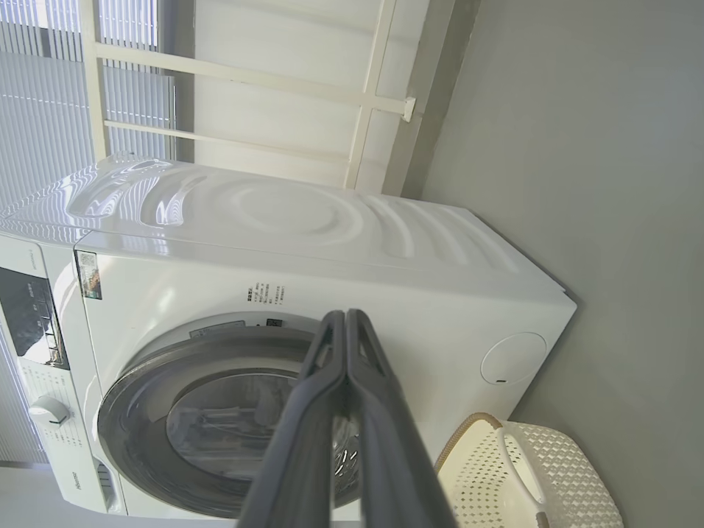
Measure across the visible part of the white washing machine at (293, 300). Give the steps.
True size ≈ 77.9 cm
Edge pixels: (23, 383), (501, 238)
Apparent size = √((501 − 23)² + (383 − 238)²) = 500 px
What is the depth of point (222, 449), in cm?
61.0
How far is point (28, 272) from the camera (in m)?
0.419
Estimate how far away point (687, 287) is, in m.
0.379
